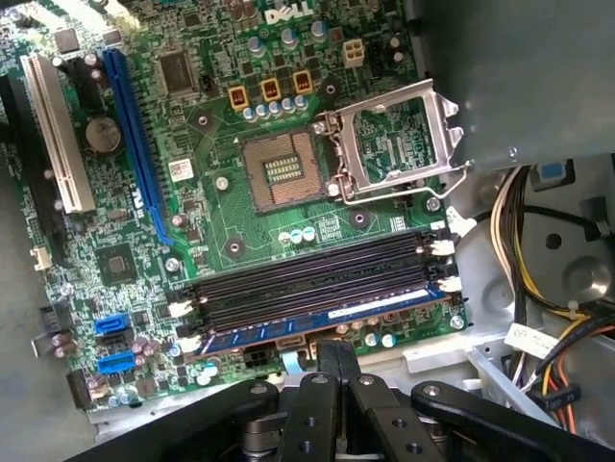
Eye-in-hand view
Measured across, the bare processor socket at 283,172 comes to 1.6 in.
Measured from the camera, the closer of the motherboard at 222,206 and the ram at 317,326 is the ram.
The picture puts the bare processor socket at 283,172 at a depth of 8.6 in.
